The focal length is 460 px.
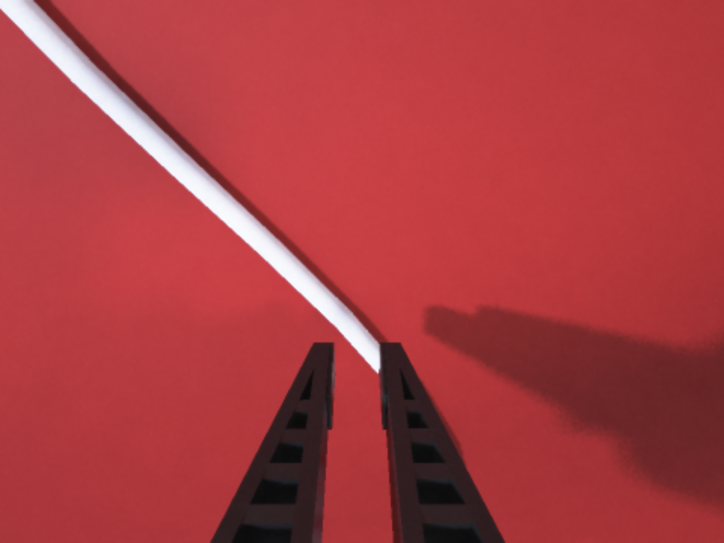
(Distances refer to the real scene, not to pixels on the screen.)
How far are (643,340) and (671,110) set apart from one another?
0.074 metres

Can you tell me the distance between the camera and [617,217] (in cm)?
13.3

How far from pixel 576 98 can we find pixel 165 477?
0.659 ft

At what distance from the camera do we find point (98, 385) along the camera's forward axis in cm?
16.6

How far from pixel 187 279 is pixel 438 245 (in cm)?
7.9

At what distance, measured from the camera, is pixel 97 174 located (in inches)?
5.07

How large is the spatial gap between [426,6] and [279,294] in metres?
0.090

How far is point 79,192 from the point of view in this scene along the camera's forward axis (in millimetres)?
131

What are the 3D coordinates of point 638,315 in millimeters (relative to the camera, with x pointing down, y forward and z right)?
(14, 149, 89)

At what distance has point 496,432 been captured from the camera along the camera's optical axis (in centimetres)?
17.5

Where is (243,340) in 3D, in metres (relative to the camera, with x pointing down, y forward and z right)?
(0.023, 0.156, -0.040)

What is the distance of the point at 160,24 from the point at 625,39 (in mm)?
112

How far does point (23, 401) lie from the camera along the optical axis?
171 millimetres

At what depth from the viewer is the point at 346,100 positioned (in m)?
0.119

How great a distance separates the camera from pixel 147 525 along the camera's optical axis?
0.674ft

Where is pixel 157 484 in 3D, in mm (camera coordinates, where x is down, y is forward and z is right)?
(89, 192, -86)

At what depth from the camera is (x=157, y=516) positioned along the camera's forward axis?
202 millimetres
